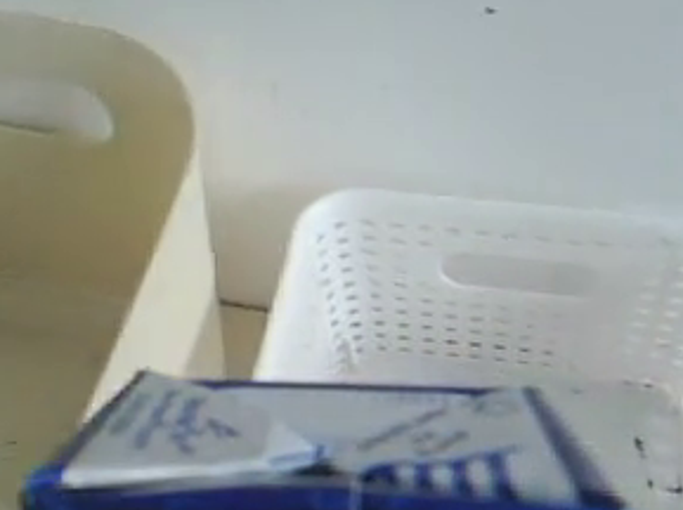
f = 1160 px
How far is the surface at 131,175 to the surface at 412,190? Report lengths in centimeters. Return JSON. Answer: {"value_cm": 9.7}
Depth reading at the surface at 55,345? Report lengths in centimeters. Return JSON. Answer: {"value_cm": 45.2}
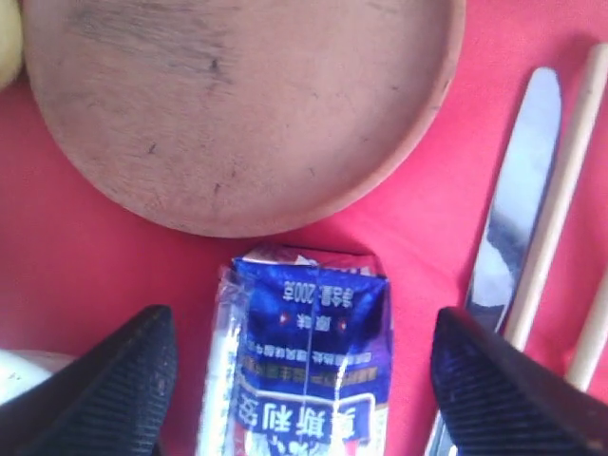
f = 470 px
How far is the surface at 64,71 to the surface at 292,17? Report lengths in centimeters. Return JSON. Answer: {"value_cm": 8.5}
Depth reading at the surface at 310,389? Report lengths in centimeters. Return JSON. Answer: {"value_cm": 12.2}
